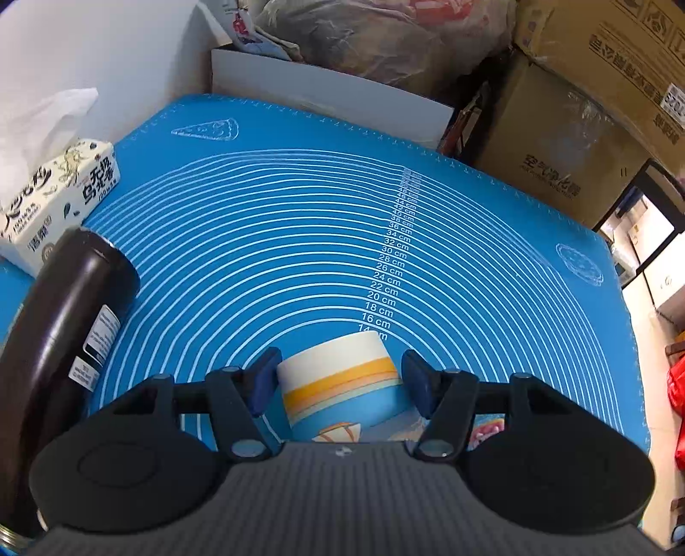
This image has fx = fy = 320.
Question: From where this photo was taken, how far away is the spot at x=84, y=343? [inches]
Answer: Looks like 5.0 in.

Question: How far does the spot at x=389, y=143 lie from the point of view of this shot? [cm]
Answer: It's 37.5 cm away.

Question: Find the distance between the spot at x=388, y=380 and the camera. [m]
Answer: Maybe 0.123 m.

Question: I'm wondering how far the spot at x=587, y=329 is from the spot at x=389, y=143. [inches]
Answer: Just about 12.6 in.

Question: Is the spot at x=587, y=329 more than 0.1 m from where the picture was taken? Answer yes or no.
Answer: yes

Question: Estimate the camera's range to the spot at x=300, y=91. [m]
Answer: Somewhere near 0.373 m.

